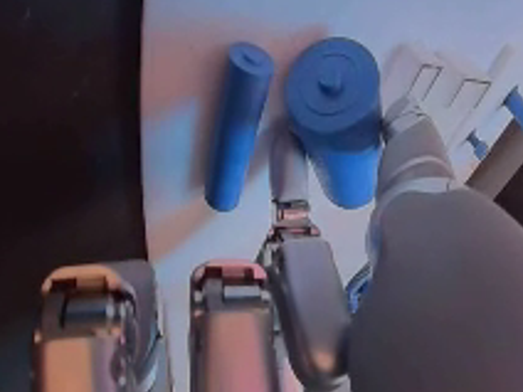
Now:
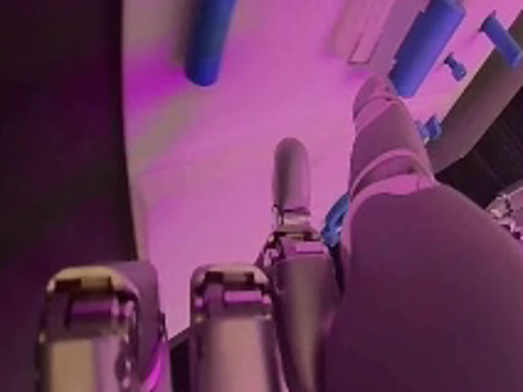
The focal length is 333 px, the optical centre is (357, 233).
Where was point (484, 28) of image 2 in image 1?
[505, 103]
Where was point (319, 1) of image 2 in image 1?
hidden
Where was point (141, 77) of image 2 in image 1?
[162, 198]
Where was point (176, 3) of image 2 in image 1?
[194, 130]
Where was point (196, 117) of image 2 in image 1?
[217, 225]
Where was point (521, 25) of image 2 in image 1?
out of view
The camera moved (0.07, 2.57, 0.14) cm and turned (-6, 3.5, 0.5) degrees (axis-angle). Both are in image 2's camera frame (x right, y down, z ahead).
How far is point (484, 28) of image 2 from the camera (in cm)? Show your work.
In image 1: (505, 103)
Lens distortion: too large to triangulate
Depth by eye ≈ 26.2 cm
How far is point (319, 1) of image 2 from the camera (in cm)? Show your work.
In image 1: hidden, so can't triangulate
Depth by eye ≈ 14.1 cm
